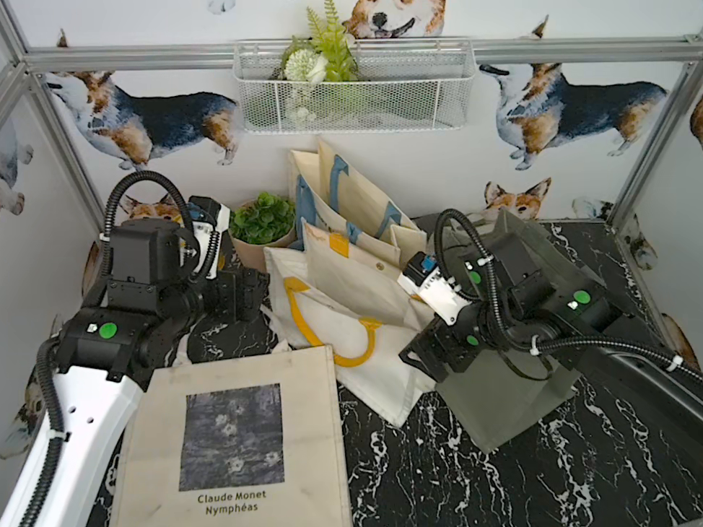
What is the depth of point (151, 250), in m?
0.51
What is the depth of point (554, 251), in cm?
81.1
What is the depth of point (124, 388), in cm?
46.0
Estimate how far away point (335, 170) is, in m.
1.05
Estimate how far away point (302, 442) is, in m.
0.89
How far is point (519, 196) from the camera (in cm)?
123.9
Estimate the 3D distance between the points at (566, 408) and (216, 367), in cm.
62.3
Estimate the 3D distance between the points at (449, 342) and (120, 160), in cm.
82.3
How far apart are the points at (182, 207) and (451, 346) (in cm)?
35.6
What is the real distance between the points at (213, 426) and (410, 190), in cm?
65.1
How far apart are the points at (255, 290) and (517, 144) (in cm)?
73.4
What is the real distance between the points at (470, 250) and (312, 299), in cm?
31.6
